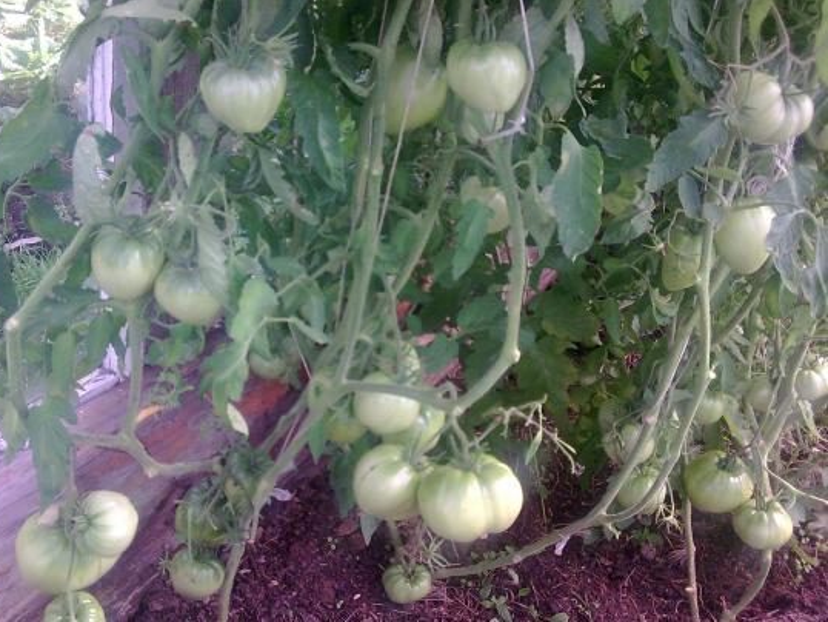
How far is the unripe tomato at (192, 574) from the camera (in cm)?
121.7
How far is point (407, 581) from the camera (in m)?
1.450
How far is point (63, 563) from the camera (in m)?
0.901
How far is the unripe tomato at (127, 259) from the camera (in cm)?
75.4
